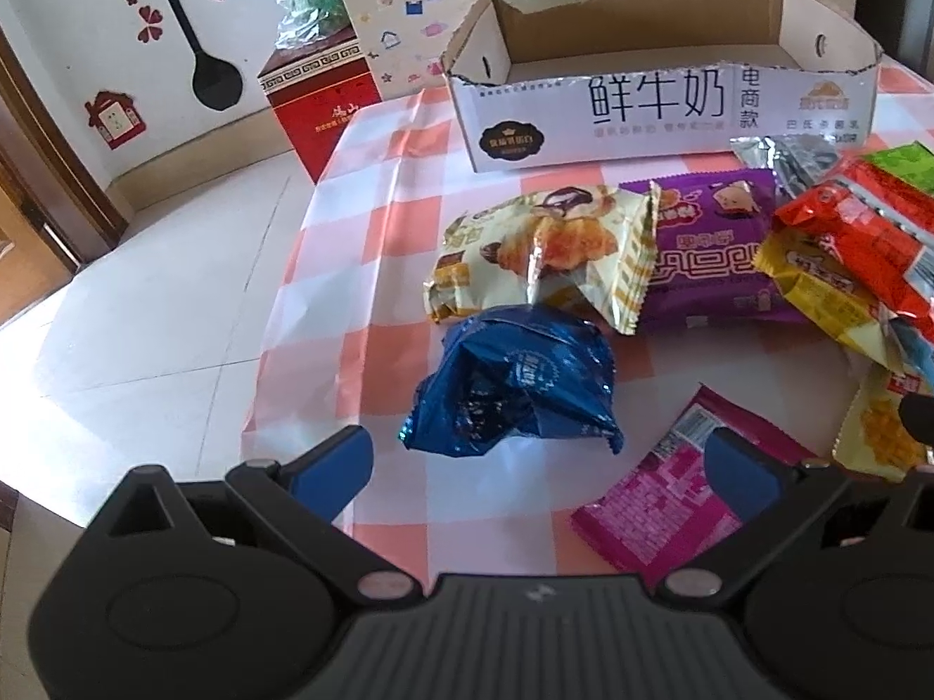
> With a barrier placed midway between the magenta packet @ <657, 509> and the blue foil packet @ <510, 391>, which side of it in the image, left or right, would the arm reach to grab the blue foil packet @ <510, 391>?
left
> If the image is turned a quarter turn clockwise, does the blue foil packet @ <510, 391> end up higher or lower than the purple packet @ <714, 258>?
higher
